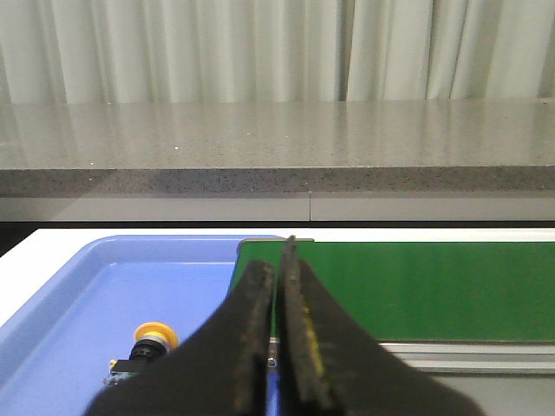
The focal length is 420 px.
How far from the camera would you say the silver aluminium rail at (468, 351) is? (Unit: mm) 298 mm.
For this image, determine the depth of the button at (143, 347). (Unit: mm) 350 mm.
So which is further, the green conveyor belt at (434, 290) or the blue tray at (77, 285)? The blue tray.
If you measured from the camera, how much farther would pixel (462, 29) be than pixel (384, 357)? (Unit: mm) 1023 mm.
Determine the additional camera distance of pixel (323, 81) over pixel (378, 377). (Unit: mm) 1099 mm.
Give me the depth of pixel (431, 222). (Unit: mm) 625 mm.
what is distance of pixel (205, 93) to the camera
(Unit: mm) 1220 mm.
